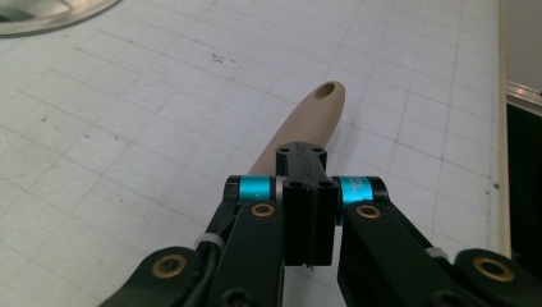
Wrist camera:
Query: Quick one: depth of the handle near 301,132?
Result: 10.9cm
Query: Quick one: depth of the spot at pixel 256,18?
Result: 19.0cm
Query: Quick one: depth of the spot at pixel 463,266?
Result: 5.1cm
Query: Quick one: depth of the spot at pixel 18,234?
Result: 11.0cm
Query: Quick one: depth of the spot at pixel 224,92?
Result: 15.4cm
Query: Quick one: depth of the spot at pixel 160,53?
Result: 16.7cm
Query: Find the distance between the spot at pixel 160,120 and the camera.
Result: 14.2cm
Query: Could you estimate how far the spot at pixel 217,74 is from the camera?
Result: 16.0cm
